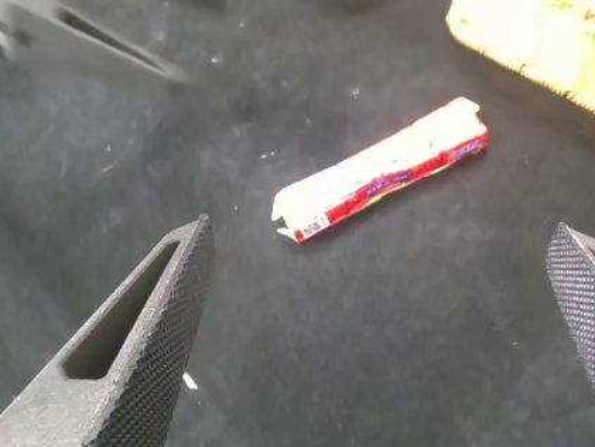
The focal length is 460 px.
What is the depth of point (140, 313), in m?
0.101
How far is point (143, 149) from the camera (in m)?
0.330
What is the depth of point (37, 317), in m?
0.299
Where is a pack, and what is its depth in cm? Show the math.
Location: (380, 170)
Edge pixels: (367, 148), (390, 192)
Span in the image = sqrt((390 - 367)**2 + (192 - 148)**2) = 50 px
True span ~ 2.9 cm
Depth = focal length * true span / span in the image = 460 * 2.9 / 50 = 26.7 cm
